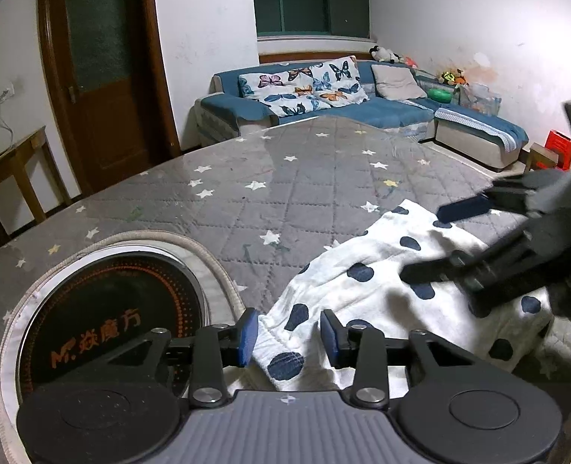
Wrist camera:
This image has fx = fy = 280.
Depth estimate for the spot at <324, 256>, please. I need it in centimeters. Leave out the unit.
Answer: 20.4
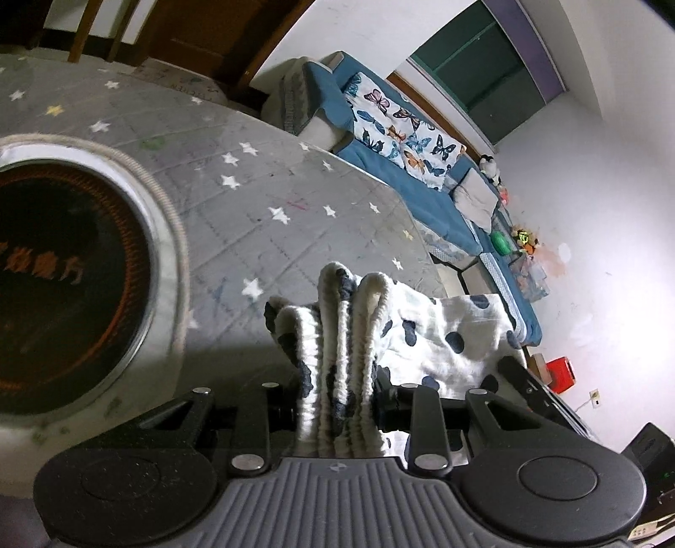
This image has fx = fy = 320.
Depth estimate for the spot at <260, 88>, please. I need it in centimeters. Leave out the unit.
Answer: 173.5
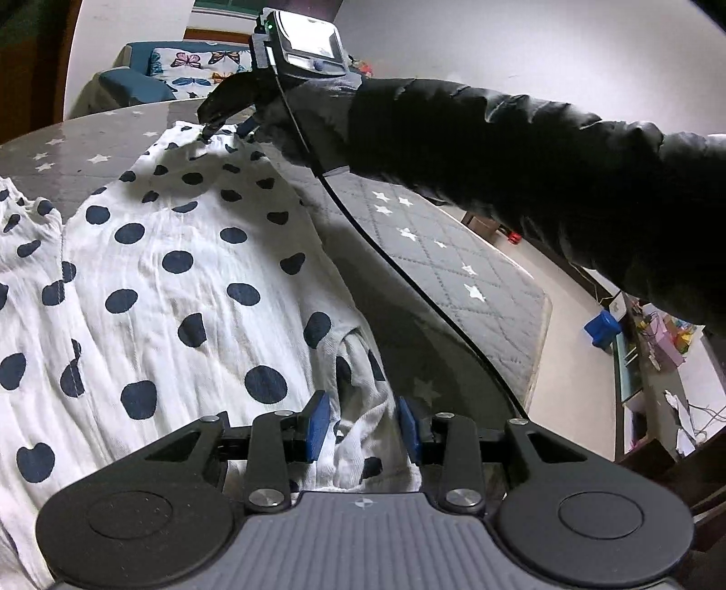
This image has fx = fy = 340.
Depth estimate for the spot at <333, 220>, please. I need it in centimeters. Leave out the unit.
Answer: 30.6
